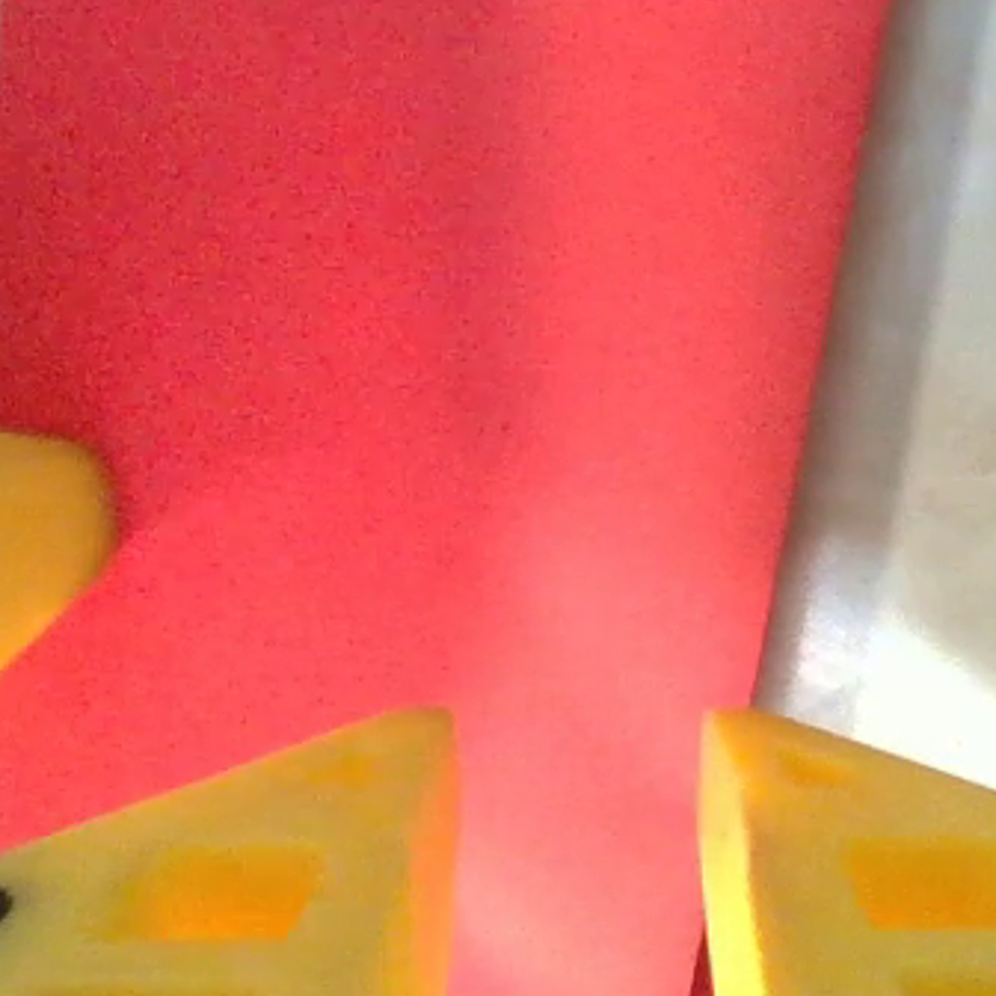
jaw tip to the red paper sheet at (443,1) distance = 7cm
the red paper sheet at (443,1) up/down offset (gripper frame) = 5cm up
